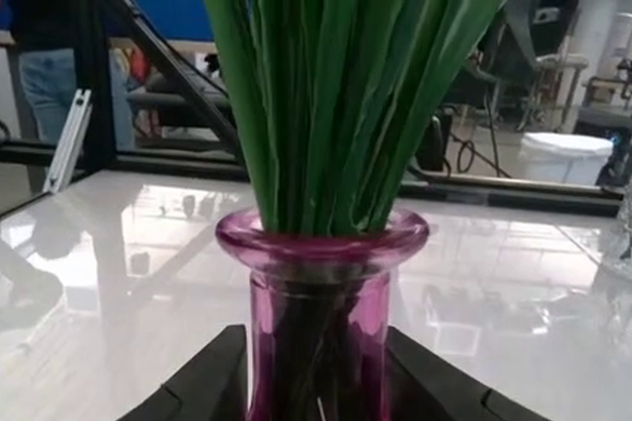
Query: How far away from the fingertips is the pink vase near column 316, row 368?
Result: 1.0 inches
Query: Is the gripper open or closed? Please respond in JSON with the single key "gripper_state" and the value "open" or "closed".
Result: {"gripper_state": "open"}
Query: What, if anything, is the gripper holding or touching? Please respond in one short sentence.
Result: The gripper's fingers are on either side of a pink glass vase, but it is not clear whether they are touching it.
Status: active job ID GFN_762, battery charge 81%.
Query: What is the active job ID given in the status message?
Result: GFN_762
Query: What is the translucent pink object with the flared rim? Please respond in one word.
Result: Vase
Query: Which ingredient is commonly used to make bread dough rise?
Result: Yeast
